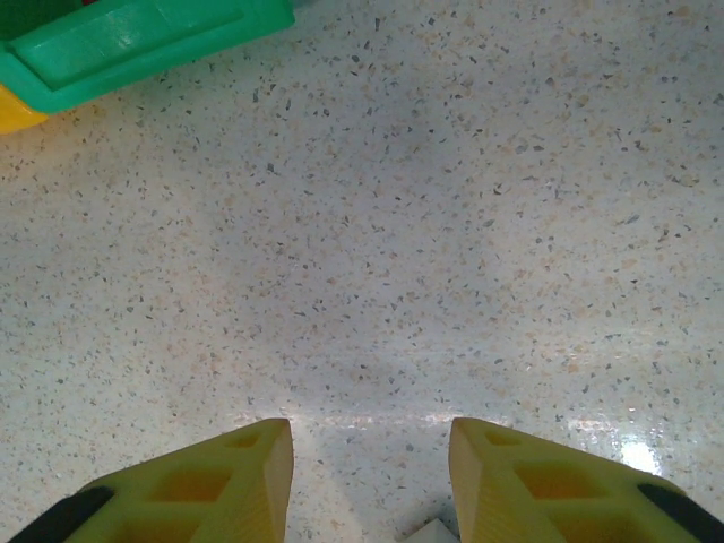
[request] What's the distance to point [583, 153] from the camera position? I need it in centimetres. Digits only.
[reply] 16.8
[request] What's the camera's distance to point [343, 439]? I need it in centimetres. Digits only.
[reply] 21.5
[request] What's the distance to point [437, 309] from the camera position? I need it in centimetres. Digits only.
[reply] 19.3
[request] Quick one: depth of point [161, 369]? I need it in centimetres. Digits only.
[reply] 23.5
[request] Tell me how far into the scene point [698, 198] sits, measured from the camera. I need it in centimetres. Digits only.
[reply] 16.1
[request] How far from the camera would you say point [560, 19] is? I need it in centimetres. Digits only.
[reply] 16.2
[request] What distance is point [419, 493] from the camera at? I need it in centimetres. Digits only.
[reply] 21.0
[request] What is the distance between point [161, 369] and point [698, 198], measured point to point? I need it in centimetres. Digits only.
[reply] 25.5
